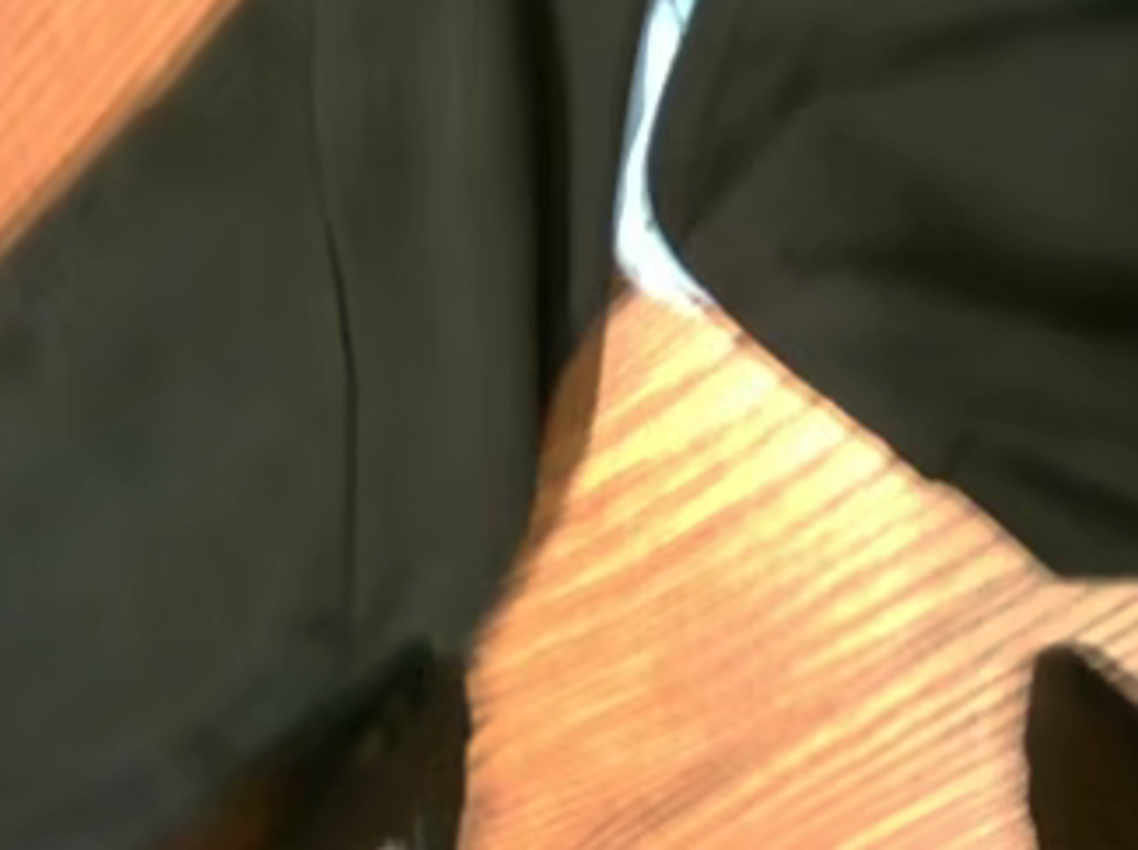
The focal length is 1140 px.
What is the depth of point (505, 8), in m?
0.226
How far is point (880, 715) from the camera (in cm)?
23.7
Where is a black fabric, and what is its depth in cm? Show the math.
Position in the image: (64, 554)
Opposite edges: (45, 211), (468, 640)
Size in the image = sqrt((468 - 45)**2 + (640 - 211)**2) = 602 px
True size ~ 14.6 cm
Depth = focal length * true size / size in the image = 1140 * 14.6 / 602 = 27.6 cm
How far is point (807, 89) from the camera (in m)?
0.213
